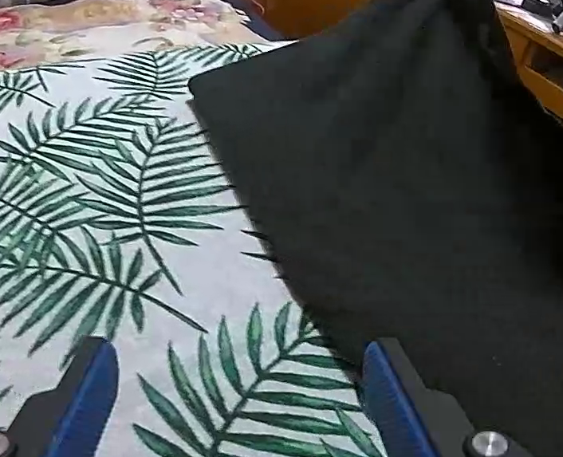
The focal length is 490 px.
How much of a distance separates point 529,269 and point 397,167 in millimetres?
100

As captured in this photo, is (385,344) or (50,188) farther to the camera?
(50,188)

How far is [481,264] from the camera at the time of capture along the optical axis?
254 millimetres

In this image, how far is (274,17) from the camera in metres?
2.057

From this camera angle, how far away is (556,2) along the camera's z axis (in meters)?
1.260

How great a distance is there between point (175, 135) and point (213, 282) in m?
0.125

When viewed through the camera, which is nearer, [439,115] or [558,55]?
[439,115]

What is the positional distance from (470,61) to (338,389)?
0.762ft

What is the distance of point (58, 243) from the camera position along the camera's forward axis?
0.712 feet

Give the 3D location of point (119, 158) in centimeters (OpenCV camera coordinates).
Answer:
(-9.5, -4.2, 27.6)

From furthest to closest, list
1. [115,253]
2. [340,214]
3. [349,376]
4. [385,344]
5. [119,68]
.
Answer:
[119,68] > [340,214] > [115,253] > [349,376] > [385,344]

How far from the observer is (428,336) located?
0.217 m

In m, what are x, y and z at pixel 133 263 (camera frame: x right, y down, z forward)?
(-0.068, 0.016, 0.219)

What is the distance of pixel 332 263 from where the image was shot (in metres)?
0.243

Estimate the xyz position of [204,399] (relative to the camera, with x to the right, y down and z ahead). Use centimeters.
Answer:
(-2.8, 6.4, 17.5)

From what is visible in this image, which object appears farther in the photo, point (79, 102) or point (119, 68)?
point (119, 68)

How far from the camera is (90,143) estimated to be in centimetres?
28.2

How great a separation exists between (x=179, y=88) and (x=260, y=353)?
0.236m

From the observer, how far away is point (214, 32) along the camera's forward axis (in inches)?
49.56

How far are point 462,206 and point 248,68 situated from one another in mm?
183

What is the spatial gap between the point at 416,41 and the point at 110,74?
0.758 ft

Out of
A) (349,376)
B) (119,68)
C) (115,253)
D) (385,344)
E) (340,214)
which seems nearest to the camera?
(385,344)

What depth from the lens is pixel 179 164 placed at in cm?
28.4
